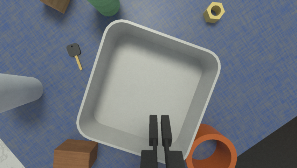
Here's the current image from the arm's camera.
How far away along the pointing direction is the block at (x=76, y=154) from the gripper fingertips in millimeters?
12 millimetres.

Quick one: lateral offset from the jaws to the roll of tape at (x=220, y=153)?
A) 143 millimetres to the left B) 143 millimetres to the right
B) 143 millimetres to the right

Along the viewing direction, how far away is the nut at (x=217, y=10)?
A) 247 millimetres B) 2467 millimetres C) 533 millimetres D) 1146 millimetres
A) 247 millimetres

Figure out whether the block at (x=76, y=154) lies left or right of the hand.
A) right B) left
B) left

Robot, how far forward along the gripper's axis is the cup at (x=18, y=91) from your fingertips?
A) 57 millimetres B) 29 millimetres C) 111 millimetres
A) 57 millimetres

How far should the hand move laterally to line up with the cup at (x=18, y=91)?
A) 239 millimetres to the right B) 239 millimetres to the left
B) 239 millimetres to the left

